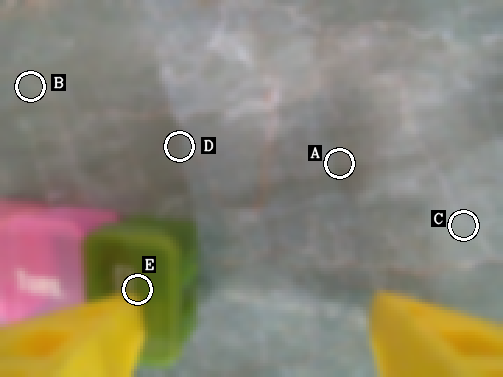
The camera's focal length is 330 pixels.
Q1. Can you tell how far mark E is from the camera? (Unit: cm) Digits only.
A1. 9.3

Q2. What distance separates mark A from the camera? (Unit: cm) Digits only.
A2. 9.9

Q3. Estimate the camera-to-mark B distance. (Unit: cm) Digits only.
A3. 11.4

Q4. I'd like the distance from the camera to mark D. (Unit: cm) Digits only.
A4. 10.8

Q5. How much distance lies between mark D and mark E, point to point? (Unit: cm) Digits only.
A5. 4.6

